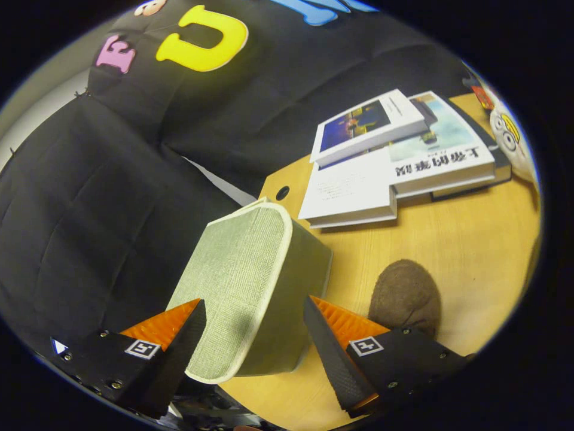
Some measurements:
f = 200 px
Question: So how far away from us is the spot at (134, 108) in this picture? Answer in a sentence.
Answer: The spot at (134, 108) sits about 581 millimetres away.

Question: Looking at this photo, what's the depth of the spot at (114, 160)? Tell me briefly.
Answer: Somewhere near 606 millimetres.

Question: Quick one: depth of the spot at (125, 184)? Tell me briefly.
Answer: Close to 646 millimetres.

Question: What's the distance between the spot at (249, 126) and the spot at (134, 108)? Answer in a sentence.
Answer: I'd say 606 millimetres.

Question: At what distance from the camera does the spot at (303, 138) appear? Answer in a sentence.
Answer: I'd say 635 millimetres.

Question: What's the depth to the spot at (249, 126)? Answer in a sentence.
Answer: Its depth is about 643 millimetres.

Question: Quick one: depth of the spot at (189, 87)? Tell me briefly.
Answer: 496 millimetres or so.

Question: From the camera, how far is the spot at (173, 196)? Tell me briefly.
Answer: 814 millimetres or so.

